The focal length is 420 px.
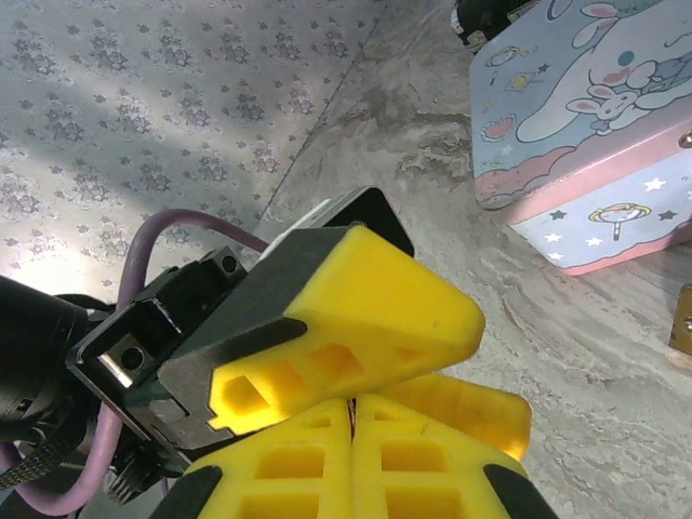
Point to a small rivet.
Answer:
(683, 318)

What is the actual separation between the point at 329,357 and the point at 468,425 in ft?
0.138

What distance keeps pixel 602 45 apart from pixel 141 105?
60.7 cm

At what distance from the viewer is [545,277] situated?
236mm

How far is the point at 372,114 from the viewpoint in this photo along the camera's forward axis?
0.531 metres

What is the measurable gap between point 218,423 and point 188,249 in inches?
24.58

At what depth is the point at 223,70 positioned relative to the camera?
646mm

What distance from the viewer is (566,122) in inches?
6.91

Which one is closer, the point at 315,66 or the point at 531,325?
the point at 531,325

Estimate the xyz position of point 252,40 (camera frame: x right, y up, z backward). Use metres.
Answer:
(-0.148, 0.343, -0.655)

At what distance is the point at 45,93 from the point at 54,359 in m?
0.563

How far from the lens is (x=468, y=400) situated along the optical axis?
107 millimetres

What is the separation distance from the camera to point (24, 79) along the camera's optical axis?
1.784 feet

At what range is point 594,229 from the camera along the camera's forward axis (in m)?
0.188

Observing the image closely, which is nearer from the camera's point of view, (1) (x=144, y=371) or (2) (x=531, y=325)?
(1) (x=144, y=371)

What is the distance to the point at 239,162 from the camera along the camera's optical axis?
0.687 m

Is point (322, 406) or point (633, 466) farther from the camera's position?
point (633, 466)

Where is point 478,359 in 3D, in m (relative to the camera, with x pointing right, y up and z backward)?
(0.076, -0.058, -0.245)
